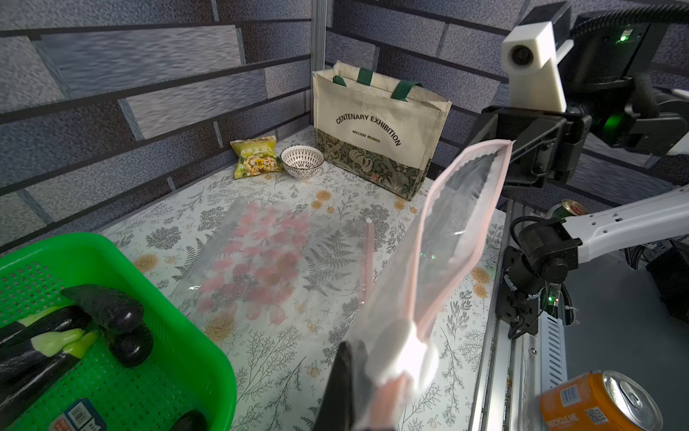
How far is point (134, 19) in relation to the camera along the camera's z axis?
1.395 ft

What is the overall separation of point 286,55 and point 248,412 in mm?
817

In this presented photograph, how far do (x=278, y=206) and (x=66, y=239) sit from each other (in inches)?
13.30

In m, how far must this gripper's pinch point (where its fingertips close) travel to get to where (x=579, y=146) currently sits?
0.27

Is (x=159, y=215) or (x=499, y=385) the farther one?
(x=159, y=215)

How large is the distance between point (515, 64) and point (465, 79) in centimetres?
50.2

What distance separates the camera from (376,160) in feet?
2.19

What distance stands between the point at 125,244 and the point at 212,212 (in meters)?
0.16

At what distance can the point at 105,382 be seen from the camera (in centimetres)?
31.2

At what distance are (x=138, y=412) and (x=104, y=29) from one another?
1.780 feet

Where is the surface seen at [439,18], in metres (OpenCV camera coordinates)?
(0.231, -0.461, 0.611)

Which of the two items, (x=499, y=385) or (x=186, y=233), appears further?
(x=186, y=233)

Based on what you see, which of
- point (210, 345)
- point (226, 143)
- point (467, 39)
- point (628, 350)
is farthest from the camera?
point (226, 143)

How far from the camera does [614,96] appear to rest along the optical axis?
0.23m

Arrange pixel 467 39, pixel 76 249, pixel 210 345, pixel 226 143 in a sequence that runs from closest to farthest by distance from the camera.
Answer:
pixel 210 345 → pixel 76 249 → pixel 467 39 → pixel 226 143

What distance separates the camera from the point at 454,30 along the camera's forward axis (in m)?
0.60

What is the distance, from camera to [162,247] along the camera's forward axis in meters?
0.46

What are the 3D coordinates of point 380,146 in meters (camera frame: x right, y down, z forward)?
(0.087, -0.165, 0.638)

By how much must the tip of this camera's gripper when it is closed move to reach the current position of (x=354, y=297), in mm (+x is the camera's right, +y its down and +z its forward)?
(11, 93, 350)

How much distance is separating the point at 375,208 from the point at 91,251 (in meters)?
0.52

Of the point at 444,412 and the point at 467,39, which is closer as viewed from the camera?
the point at 444,412

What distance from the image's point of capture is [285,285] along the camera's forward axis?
1.453 ft

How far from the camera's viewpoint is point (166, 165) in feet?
1.86

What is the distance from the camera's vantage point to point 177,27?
483mm

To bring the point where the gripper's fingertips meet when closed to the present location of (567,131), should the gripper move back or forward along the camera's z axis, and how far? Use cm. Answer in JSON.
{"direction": "forward", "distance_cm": 12.3}

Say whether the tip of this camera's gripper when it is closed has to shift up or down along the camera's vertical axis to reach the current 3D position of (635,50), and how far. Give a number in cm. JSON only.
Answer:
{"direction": "up", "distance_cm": 18.0}

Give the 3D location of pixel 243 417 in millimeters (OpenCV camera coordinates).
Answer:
(-135, 244, 311)
